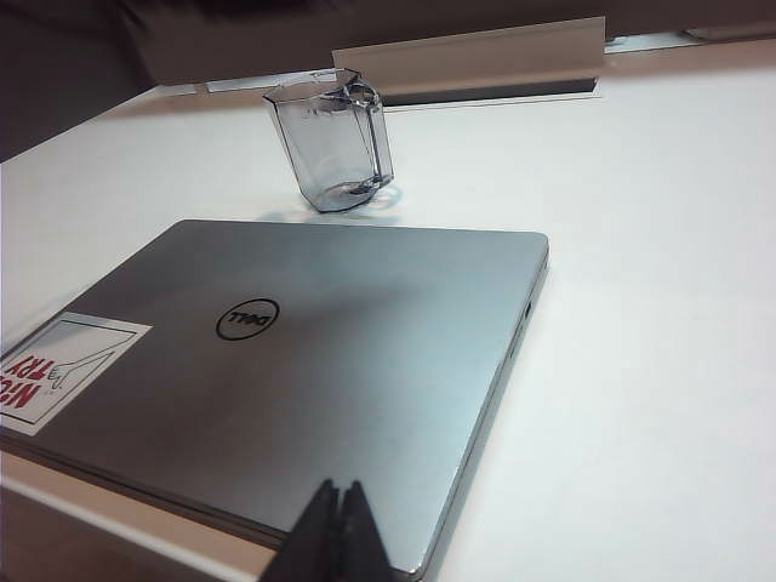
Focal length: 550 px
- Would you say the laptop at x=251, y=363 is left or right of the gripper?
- left
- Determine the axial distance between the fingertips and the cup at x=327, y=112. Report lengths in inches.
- 14.8 in in the pointing direction.
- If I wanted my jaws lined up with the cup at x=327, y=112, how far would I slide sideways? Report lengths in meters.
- 0.051 m to the left, approximately.
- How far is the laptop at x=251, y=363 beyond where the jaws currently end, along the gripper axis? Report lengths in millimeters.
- 171 mm in the pointing direction.
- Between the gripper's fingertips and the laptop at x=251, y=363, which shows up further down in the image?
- The gripper's fingertips are further down in the image.
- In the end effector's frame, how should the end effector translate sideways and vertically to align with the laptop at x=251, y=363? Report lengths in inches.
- Move the gripper 2.9 in to the left and 4.3 in down.
